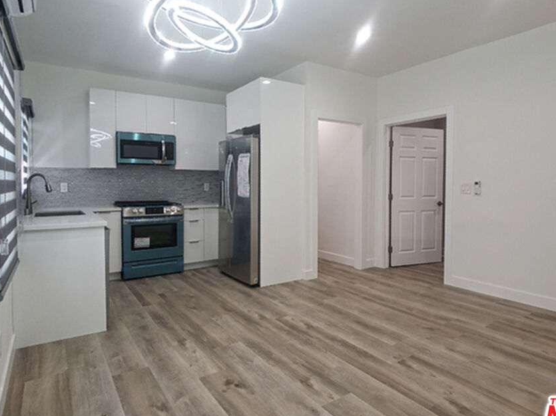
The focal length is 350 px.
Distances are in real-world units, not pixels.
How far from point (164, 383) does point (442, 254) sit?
465 cm

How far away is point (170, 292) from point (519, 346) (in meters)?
3.17

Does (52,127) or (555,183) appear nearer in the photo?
(555,183)

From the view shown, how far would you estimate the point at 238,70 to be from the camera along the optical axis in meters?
4.44

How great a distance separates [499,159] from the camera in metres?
3.59

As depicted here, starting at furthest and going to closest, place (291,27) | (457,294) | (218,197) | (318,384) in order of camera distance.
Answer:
(218,197)
(457,294)
(291,27)
(318,384)

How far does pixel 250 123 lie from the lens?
411 centimetres

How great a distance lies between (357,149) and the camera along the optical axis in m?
4.76

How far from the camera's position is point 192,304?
3.47 meters

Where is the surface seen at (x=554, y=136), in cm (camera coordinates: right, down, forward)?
(254, -66, 318)

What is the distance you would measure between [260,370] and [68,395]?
1.09m

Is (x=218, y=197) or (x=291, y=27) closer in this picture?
(x=291, y=27)

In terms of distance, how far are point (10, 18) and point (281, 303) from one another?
2.94 m

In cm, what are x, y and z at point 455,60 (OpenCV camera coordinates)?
(201, -168, 390)

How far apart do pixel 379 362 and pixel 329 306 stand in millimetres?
1073

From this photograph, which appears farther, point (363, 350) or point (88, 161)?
point (88, 161)

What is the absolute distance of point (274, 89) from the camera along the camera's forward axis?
3.98 metres

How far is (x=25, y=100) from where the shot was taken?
10.9 feet

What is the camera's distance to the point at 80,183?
14.8 feet

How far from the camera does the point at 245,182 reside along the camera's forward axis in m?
4.01

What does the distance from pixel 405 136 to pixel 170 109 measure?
3.30 metres

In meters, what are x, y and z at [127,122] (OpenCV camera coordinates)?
(-1.93, -1.10, 4.45)

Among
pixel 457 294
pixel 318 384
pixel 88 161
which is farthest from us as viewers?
pixel 88 161
